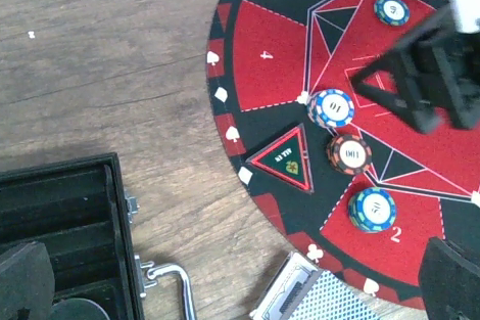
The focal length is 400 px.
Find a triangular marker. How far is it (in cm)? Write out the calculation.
Location: (283, 158)
Opposite edges: (273, 141), (307, 191)
Apparent span = √((307 − 273)² + (191 − 141)²) = 60 px
Real span ≈ 5.7 cm
Distance = focal length × real span ÷ apparent span = 400 × 5.7 ÷ 60 = 38.0 cm
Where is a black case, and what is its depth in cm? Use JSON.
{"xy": [69, 207], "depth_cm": 33.3}
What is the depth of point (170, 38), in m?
0.42
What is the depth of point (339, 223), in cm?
37.7
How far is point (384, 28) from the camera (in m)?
0.47
